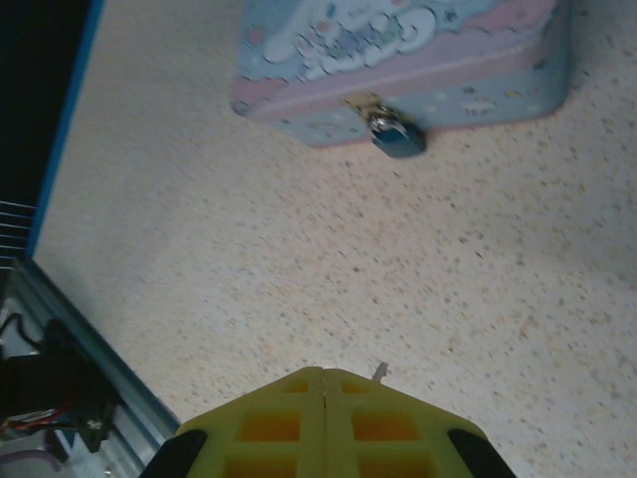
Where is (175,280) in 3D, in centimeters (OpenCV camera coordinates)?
(-13.9, 3.6, 37.4)

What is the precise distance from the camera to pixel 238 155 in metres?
0.343

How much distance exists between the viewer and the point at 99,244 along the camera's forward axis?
0.478 meters

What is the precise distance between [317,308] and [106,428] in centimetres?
29.9

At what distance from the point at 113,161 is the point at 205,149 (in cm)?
18.5

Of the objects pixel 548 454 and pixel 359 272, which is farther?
pixel 359 272

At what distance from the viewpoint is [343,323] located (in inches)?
10.14

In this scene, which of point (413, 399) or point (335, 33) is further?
point (335, 33)

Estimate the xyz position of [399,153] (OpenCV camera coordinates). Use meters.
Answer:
(0.049, -0.055, 0.239)

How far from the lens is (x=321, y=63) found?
0.653 ft

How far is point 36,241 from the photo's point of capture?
63.5 centimetres

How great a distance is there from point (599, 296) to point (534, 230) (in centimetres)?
4.2

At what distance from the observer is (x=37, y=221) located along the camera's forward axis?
0.636m

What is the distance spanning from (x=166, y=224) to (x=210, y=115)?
118 millimetres

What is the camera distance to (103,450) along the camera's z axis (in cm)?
41.0

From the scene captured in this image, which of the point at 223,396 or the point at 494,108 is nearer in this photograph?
the point at 494,108

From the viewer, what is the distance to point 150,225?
16.31 inches

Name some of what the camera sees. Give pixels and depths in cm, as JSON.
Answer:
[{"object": "speckled desk", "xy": [468, 289], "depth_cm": 21.4}, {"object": "pale blue tin", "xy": [418, 60], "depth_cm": 16.7}, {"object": "padlock", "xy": [398, 136], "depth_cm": 22.2}]
